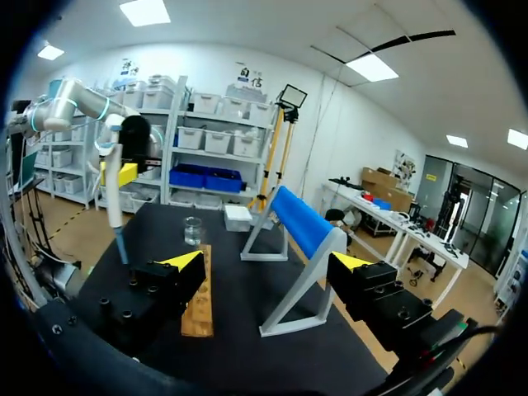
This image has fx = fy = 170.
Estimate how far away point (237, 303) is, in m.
0.363
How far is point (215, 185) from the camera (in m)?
1.880
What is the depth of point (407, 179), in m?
3.697
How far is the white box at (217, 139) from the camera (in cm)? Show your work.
Actual size ≈ 22.4 cm
Opposite edges: (216, 153), (218, 132)
Size in pixels = √((218 − 216)² + (153 − 132)²) = 21 px
Depth = focal length × actual size ÷ size in pixels = 170 × 22.4 ÷ 21 = 181.3 cm
